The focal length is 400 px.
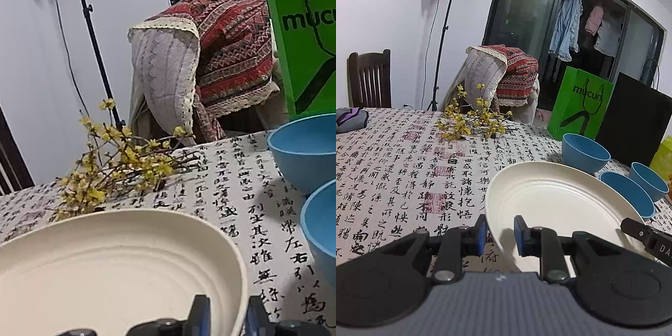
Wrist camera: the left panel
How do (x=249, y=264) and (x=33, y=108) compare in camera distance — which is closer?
(x=249, y=264)

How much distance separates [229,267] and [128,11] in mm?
1914

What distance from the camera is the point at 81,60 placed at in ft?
6.138

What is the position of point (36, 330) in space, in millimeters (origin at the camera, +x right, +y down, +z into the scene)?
(-70, 80, 183)

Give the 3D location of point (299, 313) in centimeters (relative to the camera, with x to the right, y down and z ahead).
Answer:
(10.4, 11.6, 28.8)

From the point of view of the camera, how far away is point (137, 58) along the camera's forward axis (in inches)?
49.80

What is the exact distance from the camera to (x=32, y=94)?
167.3 cm

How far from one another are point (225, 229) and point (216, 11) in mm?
896

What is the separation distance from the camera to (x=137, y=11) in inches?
74.96

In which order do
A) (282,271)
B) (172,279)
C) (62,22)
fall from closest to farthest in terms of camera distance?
(172,279), (282,271), (62,22)

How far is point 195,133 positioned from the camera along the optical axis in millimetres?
1059

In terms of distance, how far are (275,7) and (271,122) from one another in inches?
30.47

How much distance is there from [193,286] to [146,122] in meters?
1.221

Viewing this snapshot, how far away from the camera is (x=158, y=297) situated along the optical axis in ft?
0.601

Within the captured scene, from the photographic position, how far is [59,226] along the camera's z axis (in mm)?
242

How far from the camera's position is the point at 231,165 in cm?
63.5

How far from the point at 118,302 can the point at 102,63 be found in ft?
5.871

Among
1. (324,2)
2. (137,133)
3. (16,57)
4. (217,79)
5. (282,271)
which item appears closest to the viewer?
(282,271)

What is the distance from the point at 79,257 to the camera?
0.229 m

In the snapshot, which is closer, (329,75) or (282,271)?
(282,271)

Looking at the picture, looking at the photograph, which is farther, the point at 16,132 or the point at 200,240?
the point at 16,132

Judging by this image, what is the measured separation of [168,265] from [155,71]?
1031 millimetres

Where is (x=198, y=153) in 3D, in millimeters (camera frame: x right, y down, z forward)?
(56, -27, 730)
